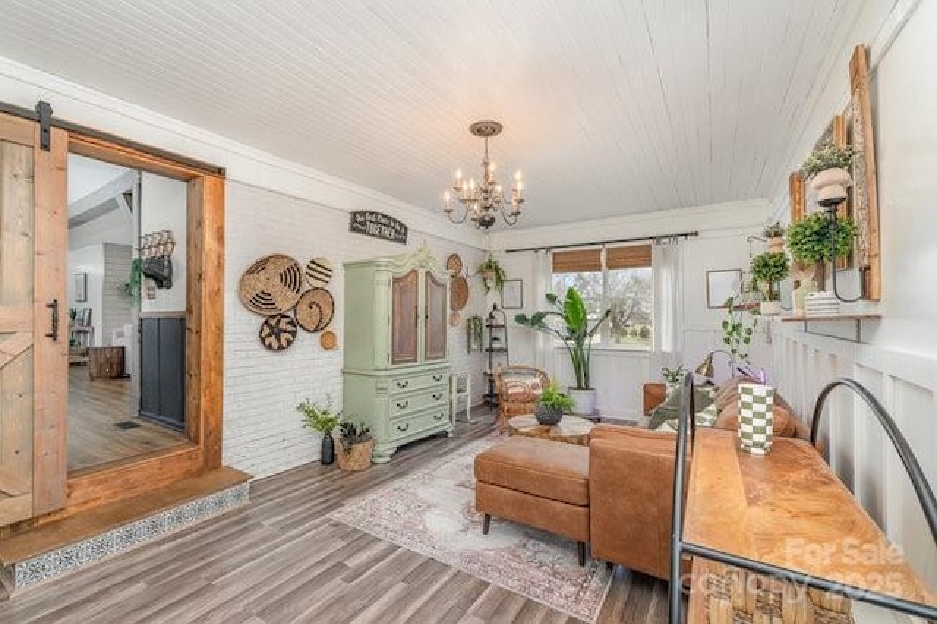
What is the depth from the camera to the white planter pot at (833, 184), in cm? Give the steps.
Edge pixels: (809, 184), (850, 184)
Real size across the view ≈ 15.1 cm
Size in the image = 850 - 809 = 41 px
Focal length ≈ 410 px
Depth = focal length * real size / size in the image = 410 * 15.1 / 41 = 151.0 cm
